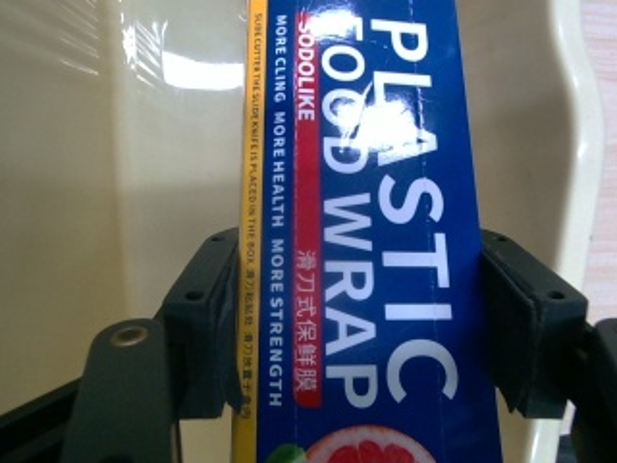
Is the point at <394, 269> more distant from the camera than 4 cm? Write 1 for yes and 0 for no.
1
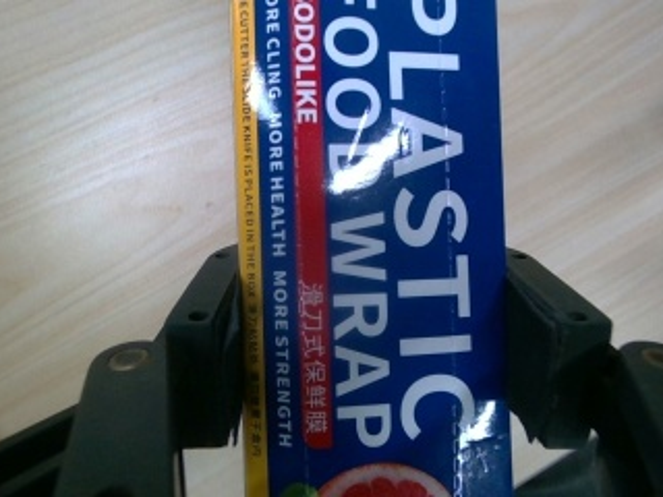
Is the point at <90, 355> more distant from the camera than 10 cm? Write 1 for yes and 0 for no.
1
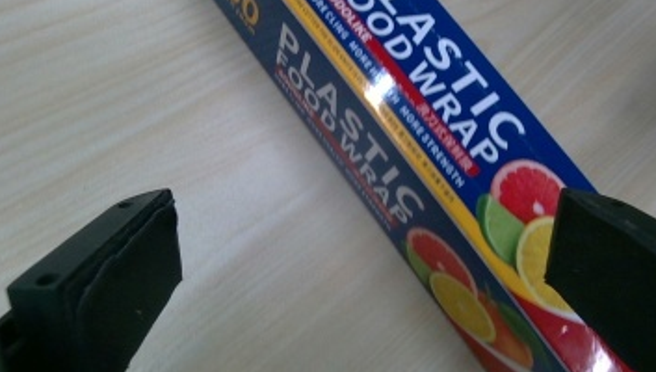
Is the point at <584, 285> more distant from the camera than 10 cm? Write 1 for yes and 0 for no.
0
